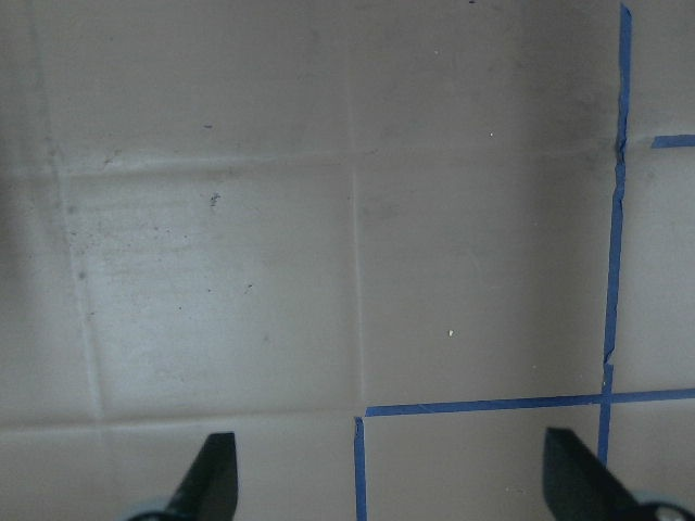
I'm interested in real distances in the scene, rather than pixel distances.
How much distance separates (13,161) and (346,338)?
0.33m

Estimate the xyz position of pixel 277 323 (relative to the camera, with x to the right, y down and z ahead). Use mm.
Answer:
(-66, 58, 464)

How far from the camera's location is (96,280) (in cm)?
45.3

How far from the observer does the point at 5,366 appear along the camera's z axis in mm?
467

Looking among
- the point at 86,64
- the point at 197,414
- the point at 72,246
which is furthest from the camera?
the point at 197,414

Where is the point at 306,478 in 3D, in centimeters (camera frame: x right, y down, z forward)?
(-4.2, 21.3, 49.5)

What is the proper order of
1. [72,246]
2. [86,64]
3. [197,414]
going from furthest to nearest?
[197,414] > [72,246] > [86,64]

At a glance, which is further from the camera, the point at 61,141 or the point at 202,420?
the point at 202,420

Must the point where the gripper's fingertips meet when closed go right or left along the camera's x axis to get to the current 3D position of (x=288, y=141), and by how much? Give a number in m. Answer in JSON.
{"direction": "left", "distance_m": 0.064}

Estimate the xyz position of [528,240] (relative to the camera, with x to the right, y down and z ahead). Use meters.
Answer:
(0.159, -0.018, 0.452)

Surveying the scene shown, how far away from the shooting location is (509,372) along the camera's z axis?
0.48 meters

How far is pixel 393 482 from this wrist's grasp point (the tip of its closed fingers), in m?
0.38

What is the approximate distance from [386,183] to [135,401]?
31.0 centimetres

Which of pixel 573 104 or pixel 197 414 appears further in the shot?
pixel 197 414

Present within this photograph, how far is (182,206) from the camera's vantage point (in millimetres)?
442

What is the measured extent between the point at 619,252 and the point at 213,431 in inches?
16.23

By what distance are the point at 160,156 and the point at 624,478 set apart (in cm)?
53.8

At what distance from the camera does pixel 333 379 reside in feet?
1.56

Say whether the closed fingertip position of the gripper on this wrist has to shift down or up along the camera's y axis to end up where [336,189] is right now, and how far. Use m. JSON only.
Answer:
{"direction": "up", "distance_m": 0.120}

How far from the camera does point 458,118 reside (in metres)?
0.43

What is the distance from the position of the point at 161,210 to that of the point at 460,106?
0.897 ft

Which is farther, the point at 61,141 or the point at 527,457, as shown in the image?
the point at 527,457

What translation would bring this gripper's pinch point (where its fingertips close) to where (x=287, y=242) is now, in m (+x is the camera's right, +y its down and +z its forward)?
(-0.067, -0.074, 0.289)

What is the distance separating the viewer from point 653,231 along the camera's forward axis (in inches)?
17.78

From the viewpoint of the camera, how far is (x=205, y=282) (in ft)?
1.49

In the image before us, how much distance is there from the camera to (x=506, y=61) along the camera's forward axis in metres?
0.42

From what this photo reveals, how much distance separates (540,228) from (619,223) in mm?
71
